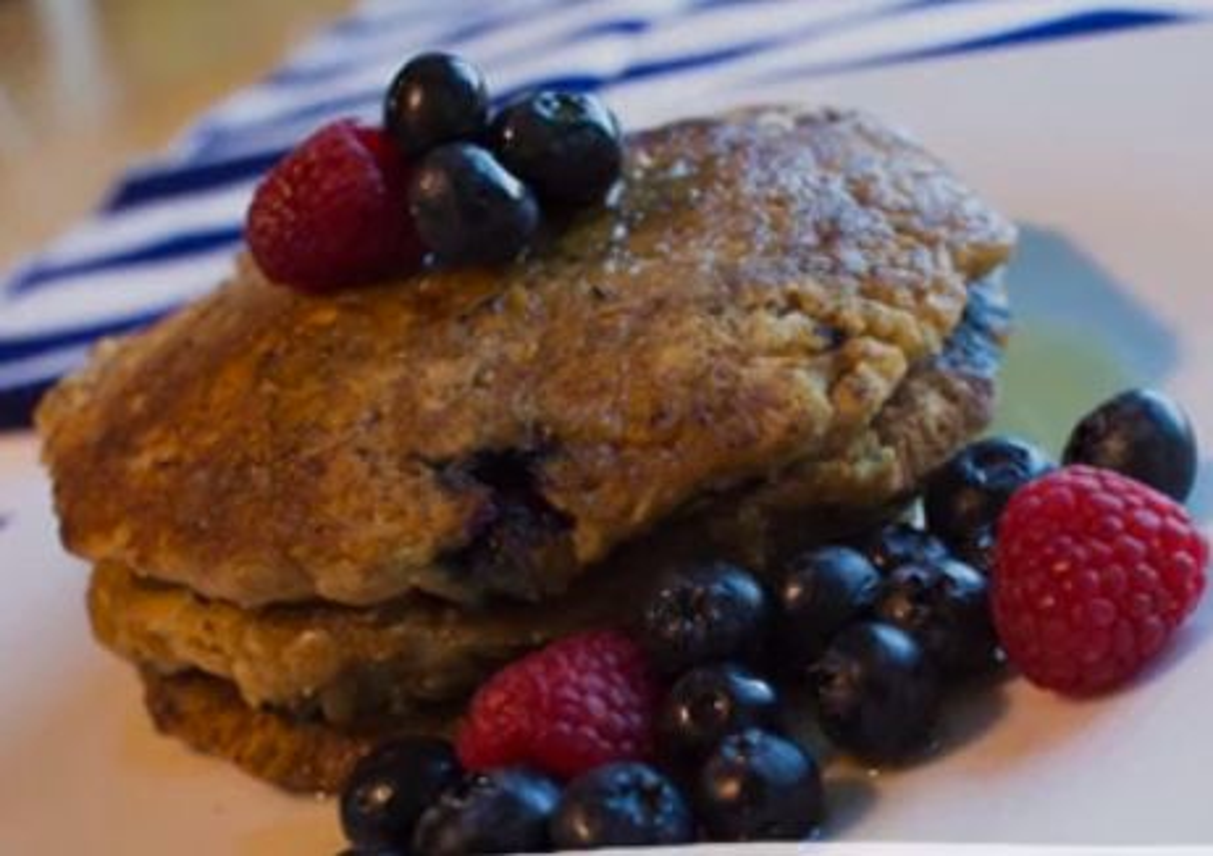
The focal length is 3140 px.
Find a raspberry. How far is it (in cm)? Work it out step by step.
Position in the image: (1093, 578)
Opposite edges: (1038, 684), (1140, 484)
Apparent size = √((1140 - 1038)² + (684 - 484)²) = 225 px
Real size ≈ 2.0 cm
Depth = focal length × real size / apparent size = 3140 × 2.0 / 225 = 27.9 cm
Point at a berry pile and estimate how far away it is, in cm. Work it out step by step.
Position in the image: (431, 179)
Opposite edges: (248, 235), (618, 124)
Apparent size = √((618 - 248)² + (235 - 124)²) = 386 px
Real size ≈ 4.0 cm
Depth = focal length × real size / apparent size = 3140 × 4.0 / 386 = 32.5 cm
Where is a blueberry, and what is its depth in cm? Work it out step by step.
Position in the image: (878, 694)
Opposite edges: (851, 626), (901, 760)
Apparent size = √((901 - 851)² + (760 - 626)²) = 143 px
Real size ≈ 1.3 cm
Depth = focal length × real size / apparent size = 3140 × 1.3 / 143 = 28.5 cm
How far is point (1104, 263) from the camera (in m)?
0.354
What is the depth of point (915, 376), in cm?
31.7
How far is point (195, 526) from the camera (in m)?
0.317
